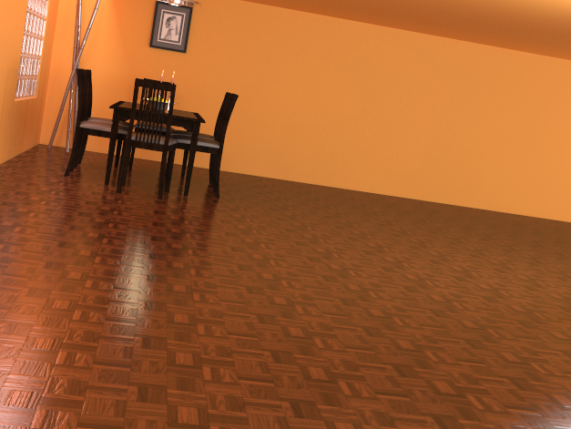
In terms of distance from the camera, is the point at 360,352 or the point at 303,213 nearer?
the point at 360,352

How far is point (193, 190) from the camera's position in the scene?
6323 millimetres

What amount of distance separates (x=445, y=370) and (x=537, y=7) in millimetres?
3451

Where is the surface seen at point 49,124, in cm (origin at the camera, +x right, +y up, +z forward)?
(-231, 88, 785)

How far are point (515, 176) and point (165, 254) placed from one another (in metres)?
5.68

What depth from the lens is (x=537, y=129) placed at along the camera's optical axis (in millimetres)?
8597

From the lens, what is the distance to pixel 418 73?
8307 mm

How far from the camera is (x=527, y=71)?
334 inches

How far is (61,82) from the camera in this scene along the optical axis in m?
7.80

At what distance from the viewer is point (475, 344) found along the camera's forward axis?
3219 mm

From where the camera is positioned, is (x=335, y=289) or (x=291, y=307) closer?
(x=291, y=307)

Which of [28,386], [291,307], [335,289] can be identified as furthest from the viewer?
[335,289]

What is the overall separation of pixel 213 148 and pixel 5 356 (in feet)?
12.9

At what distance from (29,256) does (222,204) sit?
252cm

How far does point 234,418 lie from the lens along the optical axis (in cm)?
212

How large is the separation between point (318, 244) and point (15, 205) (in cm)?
175

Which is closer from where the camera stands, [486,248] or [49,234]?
[49,234]

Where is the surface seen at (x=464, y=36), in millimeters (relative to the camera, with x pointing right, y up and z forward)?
(1780, 1761, 7926)

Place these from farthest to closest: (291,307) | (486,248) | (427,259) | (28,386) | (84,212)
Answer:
(486,248) > (427,259) > (84,212) > (291,307) > (28,386)

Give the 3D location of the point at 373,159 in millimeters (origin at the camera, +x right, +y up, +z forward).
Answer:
(920, 571, 8391)

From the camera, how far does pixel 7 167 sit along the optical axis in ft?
19.5

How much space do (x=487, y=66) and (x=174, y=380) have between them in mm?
6864

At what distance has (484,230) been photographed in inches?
270
